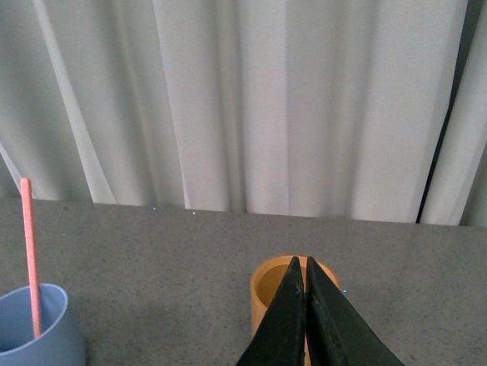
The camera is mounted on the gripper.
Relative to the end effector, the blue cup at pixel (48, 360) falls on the left.
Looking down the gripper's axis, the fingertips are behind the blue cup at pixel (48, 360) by 0.11 m.
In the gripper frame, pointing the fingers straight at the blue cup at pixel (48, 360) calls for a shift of 0.21 m to the left and 0.22 m down.
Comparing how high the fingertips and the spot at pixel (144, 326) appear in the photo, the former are higher.
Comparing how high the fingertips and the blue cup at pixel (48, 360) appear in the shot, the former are higher.
